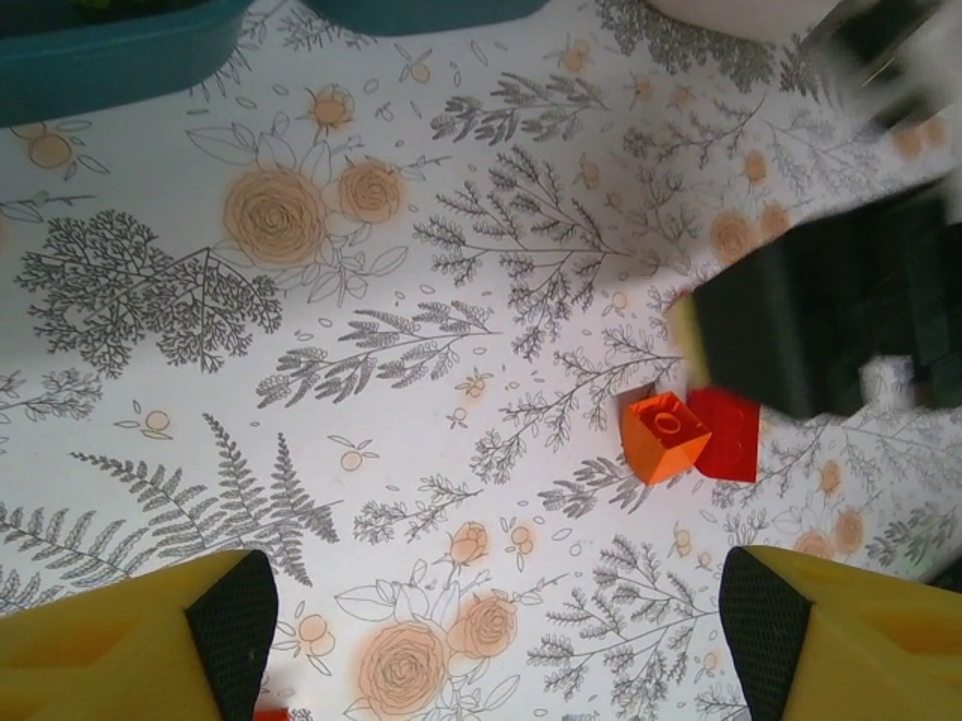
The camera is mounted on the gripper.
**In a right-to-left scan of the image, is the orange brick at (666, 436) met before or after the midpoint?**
Before

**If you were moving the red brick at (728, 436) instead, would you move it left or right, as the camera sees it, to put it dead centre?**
Left

